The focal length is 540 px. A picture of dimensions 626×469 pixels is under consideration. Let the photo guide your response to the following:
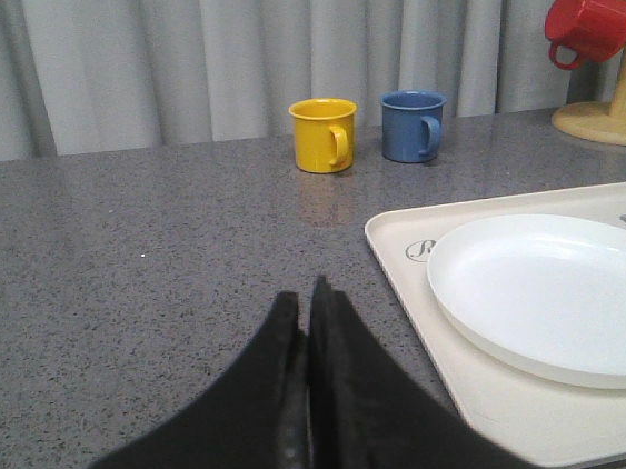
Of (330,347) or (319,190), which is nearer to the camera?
(330,347)

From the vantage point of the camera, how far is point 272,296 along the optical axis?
40.9cm

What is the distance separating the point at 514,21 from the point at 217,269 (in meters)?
0.56

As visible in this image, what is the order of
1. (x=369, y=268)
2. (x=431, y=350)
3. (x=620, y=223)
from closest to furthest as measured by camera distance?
(x=431, y=350) → (x=369, y=268) → (x=620, y=223)

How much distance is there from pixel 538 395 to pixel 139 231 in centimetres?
36.1

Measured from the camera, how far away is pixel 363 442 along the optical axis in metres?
0.07

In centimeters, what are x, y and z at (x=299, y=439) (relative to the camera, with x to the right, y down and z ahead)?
(-0.2, 3.0, 8.2)

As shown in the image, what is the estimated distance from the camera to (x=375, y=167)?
62.4 cm

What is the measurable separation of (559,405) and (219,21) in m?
0.55

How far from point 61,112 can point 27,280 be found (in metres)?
0.31

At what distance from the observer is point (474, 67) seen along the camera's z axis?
2.443ft

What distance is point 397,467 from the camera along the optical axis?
0.06 m

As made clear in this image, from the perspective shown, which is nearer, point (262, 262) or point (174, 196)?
point (262, 262)

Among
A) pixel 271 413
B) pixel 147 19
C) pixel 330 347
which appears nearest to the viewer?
pixel 271 413

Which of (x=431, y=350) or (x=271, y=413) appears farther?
(x=431, y=350)

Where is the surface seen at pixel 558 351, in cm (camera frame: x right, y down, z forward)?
(15.0, 7.1, 34.0)

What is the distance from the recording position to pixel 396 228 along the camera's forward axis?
486 mm

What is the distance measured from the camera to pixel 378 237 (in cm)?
47.2

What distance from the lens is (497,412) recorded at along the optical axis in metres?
0.30

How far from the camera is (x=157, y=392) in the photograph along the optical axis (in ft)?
1.08

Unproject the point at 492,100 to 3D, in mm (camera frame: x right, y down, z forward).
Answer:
(257, -193, 778)

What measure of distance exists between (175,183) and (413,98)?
29.7 cm

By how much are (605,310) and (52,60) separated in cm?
62.6
